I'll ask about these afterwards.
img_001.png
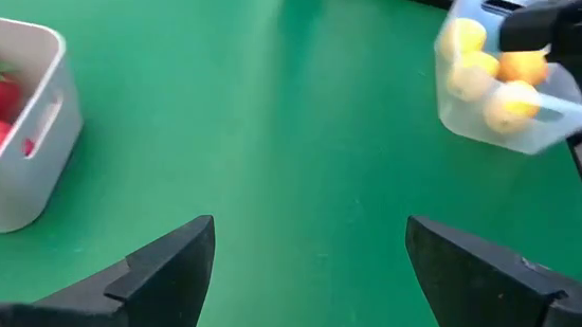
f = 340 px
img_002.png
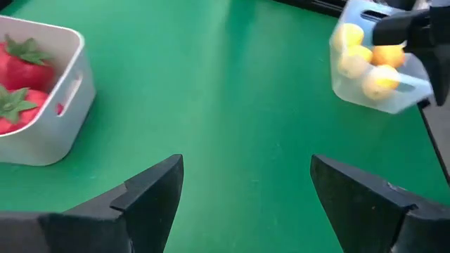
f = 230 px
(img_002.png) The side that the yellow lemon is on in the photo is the right.
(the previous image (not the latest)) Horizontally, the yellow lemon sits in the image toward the right.
